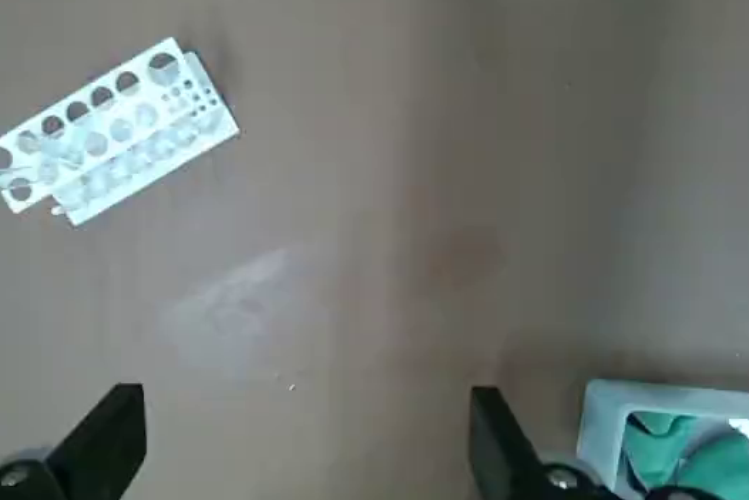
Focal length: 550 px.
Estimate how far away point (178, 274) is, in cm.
64.5
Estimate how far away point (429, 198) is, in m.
0.636
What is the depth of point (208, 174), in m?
0.629
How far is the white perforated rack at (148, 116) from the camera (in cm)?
55.2
